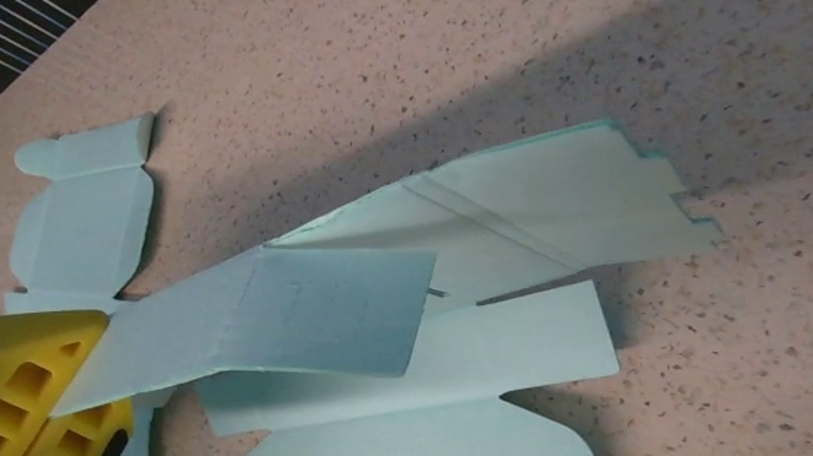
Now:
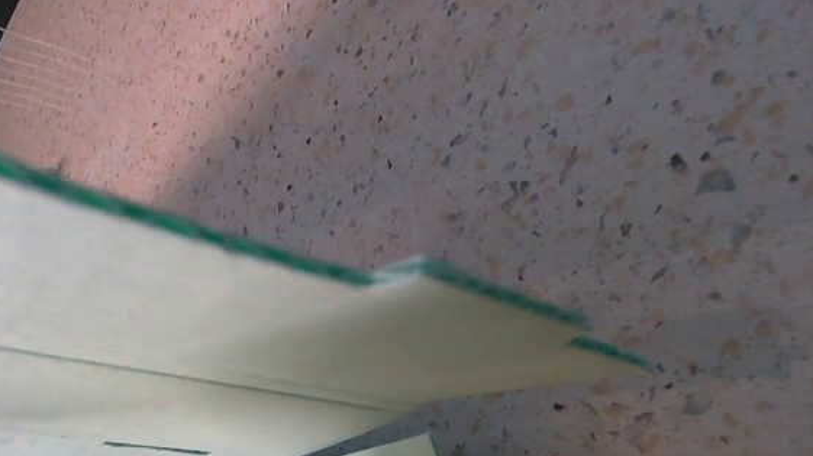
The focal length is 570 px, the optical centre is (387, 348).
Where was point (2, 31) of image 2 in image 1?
[74, 19]
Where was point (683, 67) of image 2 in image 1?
[641, 22]
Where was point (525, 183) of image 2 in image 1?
[568, 76]
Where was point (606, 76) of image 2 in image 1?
[607, 27]
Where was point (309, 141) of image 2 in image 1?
[427, 71]
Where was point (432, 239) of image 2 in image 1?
[514, 110]
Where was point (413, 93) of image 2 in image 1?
[501, 41]
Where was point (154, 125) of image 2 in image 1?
[279, 74]
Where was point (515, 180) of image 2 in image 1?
[562, 76]
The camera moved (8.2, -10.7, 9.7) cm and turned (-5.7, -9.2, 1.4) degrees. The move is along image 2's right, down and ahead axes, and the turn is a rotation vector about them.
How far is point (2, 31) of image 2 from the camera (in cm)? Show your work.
Match in image 1: (74, 19)
Lens distortion: small
With the camera's turn undone = (74, 19) rotated by (5.7, 9.2, -1.4) degrees = (161, -26)
Disparity in x = 161 - 2 = 159 px
Pixels from centre = 161 - 387 = -226 px
Depth = (focal length · move right - pixels from centre · move ahead) / disparity = (570 · 8.2 - (-226) · 9.7) / 159 = (4674 - (-2192.2)) / 159 = 6866.2 / 159 = 43.2 cm
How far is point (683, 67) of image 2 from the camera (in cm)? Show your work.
Match in image 1: (641, 22)
Lens distortion: small
With the camera's turn undone = (641, 22) rotated by (5.7, 9.2, -1.4) degrees = (773, -103)
Disparity in y = -103 - 67 = -170 px
Pixels from centre = -103 - 348 = -451 px
Depth = (focal length · move down - pixels from centre · move ahead) / disparity = (570 · (-10.7) - (-451) · 9.7) / (-170) = (-6099 - (-4374.7)) / (-170) = -1724.3 / (-170) = 10.1 cm
